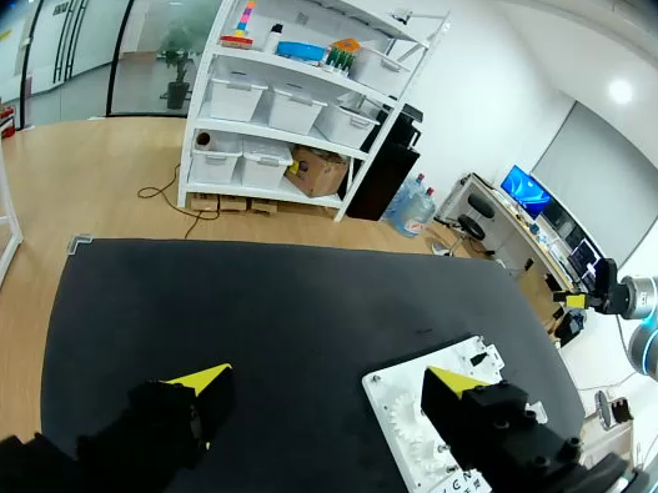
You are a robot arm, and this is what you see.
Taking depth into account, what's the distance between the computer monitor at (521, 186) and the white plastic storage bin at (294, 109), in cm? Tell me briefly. My estimate is 252.1 centimeters.
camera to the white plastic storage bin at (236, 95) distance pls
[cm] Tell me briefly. Around 103.4 centimeters.
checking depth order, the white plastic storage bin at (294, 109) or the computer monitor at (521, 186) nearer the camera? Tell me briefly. I'd say the white plastic storage bin.
